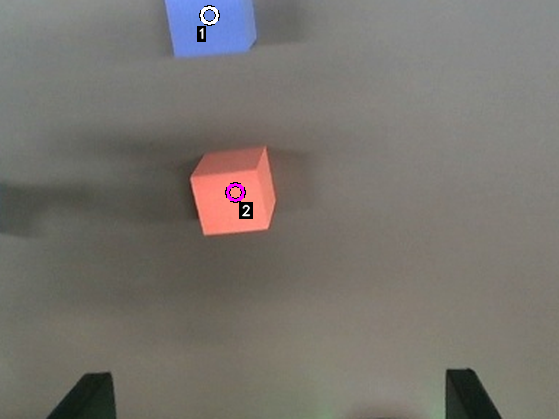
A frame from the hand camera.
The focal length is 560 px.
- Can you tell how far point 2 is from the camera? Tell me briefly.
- Maybe 50.3 centimetres.
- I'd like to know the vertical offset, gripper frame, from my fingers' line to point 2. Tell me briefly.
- I'd say 0.5 centimetres up.
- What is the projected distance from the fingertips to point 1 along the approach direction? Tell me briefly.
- Around 29.3 centimetres forward.
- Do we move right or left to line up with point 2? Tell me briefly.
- Left.
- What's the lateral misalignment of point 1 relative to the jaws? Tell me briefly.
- 7.1 centimetres to the left.
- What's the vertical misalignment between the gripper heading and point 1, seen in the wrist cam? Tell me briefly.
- Approximately 15.1 centimetres up.
